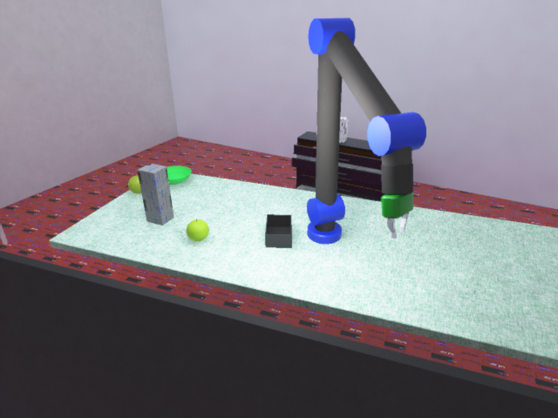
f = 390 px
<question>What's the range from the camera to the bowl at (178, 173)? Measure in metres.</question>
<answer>Approximately 1.8 m</answer>
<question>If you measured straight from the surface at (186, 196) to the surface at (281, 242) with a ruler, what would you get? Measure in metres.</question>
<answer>Approximately 0.6 m</answer>
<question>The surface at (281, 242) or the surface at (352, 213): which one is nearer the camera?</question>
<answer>The surface at (281, 242)</answer>
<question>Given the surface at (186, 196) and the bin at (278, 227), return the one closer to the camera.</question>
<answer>The bin at (278, 227)</answer>
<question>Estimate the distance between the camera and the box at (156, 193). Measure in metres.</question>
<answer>Approximately 1.4 m</answer>
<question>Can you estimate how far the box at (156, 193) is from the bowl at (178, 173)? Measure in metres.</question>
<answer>Approximately 0.5 m</answer>
